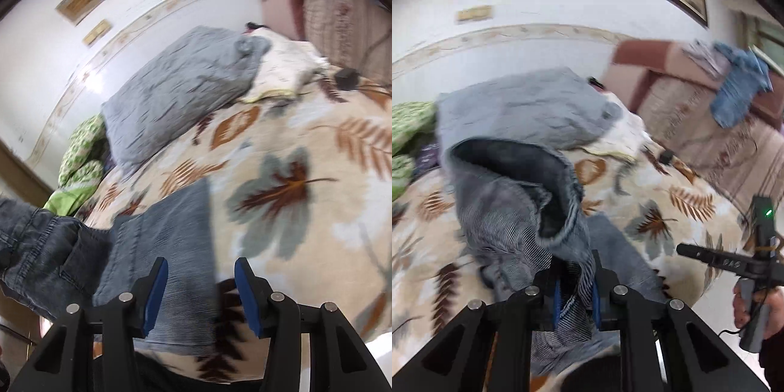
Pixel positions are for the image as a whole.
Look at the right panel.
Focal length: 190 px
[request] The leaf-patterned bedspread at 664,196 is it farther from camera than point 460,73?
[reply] no
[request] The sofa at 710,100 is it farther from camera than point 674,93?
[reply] no
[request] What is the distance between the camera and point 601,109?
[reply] 0.591 m
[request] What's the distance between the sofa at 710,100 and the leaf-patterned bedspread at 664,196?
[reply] 0.485 m
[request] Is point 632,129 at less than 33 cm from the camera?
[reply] no
